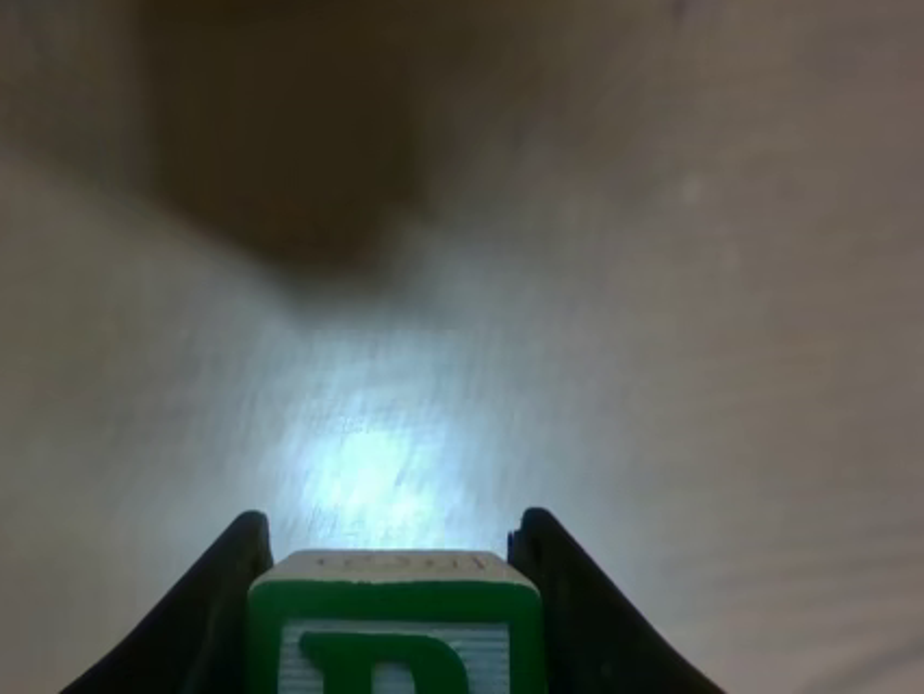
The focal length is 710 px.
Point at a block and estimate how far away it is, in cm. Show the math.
Location: (378, 621)
Edge pixels: (248, 622), (541, 622)
Apparent span = 541 − 248 = 293 px
Physical span ≈ 2.9 cm
Depth = focal length × physical span / apparent span = 710 × 2.9 / 293 = 7.0 cm
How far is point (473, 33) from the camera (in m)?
0.13
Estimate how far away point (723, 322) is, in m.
0.15
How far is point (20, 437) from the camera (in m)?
0.15
